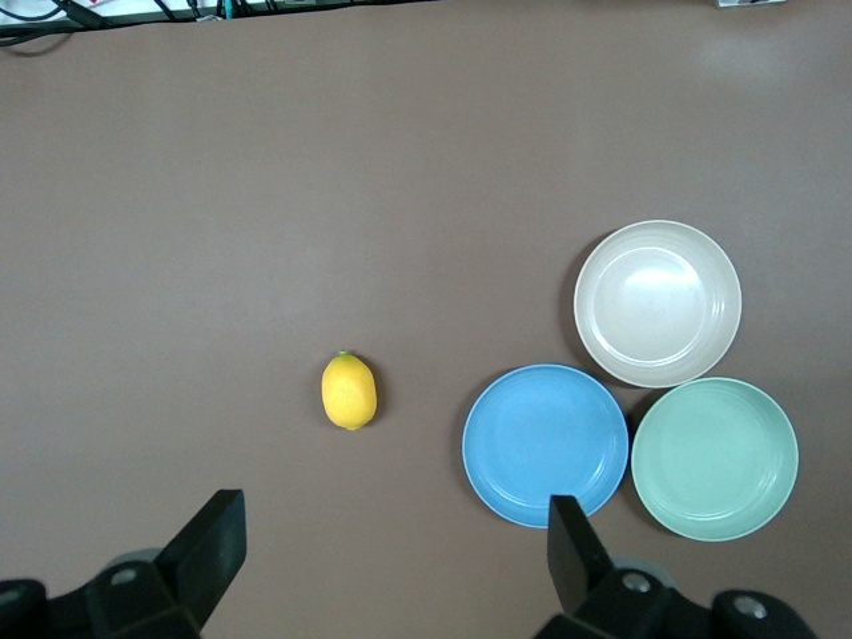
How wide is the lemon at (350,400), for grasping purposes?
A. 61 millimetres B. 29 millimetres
A
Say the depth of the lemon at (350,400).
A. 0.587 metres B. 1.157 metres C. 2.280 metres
A
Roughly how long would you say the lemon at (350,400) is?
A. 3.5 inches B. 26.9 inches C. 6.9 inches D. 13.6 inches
A
